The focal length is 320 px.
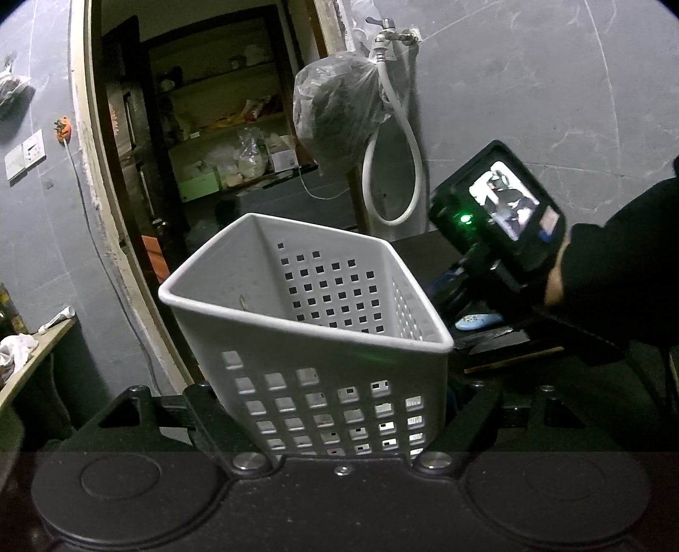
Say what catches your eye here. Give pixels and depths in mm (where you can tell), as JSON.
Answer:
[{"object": "bag", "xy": [340, 111], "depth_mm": 591}, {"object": "hose", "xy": [417, 170], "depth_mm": 747}, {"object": "wall", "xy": [531, 98], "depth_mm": 375}, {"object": "white basket", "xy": [306, 340]}]

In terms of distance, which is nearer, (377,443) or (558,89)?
(377,443)

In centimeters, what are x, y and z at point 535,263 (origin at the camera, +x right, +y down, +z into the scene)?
(12.7, -1.9, 18.3)

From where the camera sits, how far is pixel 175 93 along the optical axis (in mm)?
1511

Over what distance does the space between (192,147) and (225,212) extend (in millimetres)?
507

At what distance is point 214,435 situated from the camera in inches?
2.70

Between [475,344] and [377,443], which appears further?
[475,344]

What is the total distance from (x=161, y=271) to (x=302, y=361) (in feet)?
5.491

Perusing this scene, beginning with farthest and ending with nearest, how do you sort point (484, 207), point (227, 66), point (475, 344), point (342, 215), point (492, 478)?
point (227, 66)
point (342, 215)
point (475, 344)
point (484, 207)
point (492, 478)

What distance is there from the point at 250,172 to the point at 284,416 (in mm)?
2020

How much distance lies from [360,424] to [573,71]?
1.654 ft

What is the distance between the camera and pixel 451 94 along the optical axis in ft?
1.835

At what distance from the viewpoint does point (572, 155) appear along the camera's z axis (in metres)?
0.350

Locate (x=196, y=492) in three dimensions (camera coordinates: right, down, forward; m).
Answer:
(-0.027, 0.036, 0.045)

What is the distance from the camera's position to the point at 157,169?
1.282 metres

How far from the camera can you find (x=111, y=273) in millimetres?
698

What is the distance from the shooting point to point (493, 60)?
15.92 inches

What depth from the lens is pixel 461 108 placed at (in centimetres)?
55.0
